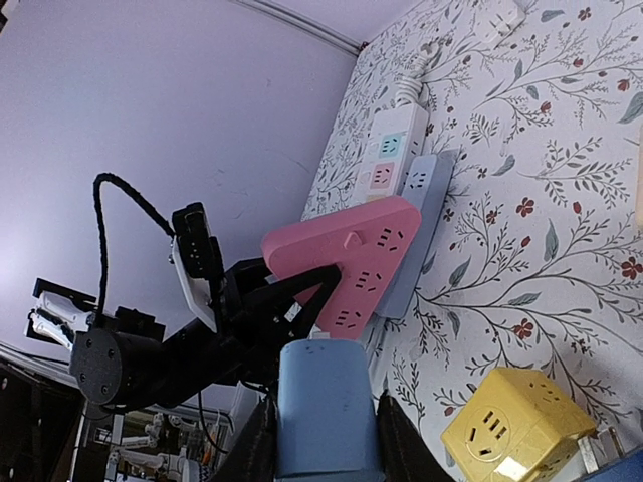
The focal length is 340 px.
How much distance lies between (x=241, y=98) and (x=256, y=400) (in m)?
0.674

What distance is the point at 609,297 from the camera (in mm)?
156

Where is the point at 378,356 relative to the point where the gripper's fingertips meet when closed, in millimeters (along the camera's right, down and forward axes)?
(58, 75, 260)

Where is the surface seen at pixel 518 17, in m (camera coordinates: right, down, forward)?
(0.210, -0.239, 0.274)

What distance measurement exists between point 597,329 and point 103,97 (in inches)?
35.41

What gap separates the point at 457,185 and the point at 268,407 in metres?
0.300

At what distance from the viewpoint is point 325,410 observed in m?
0.079

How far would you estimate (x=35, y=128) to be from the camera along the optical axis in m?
0.568

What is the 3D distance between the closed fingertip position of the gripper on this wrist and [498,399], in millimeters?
111

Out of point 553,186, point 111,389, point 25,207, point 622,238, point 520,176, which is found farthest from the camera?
point 25,207

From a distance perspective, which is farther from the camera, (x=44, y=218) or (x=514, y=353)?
(x=44, y=218)

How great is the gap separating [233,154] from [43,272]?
21.15 inches

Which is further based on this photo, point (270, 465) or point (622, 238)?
point (622, 238)

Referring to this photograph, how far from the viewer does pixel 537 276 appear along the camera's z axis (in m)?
0.213

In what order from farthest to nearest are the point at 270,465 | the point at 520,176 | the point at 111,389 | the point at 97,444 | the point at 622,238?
1. the point at 97,444
2. the point at 520,176
3. the point at 111,389
4. the point at 622,238
5. the point at 270,465

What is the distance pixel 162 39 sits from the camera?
2.170 ft

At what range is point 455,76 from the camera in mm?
377

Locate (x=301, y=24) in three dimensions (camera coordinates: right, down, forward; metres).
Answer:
(-0.056, -0.553, 0.764)

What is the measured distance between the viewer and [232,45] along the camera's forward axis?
727mm

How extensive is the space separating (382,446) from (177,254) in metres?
0.194

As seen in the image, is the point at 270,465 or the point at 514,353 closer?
the point at 270,465

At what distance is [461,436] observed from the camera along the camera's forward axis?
0.529ft

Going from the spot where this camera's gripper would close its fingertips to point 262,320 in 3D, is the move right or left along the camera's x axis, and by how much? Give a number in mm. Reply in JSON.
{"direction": "left", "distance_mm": 47}

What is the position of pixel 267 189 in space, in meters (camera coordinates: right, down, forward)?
(-0.131, -0.117, 0.791)

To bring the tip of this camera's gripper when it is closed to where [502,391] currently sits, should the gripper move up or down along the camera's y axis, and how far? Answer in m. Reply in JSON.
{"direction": "down", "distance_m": 0.027}

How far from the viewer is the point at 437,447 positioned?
23.6cm

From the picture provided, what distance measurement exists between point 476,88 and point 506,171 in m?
0.127
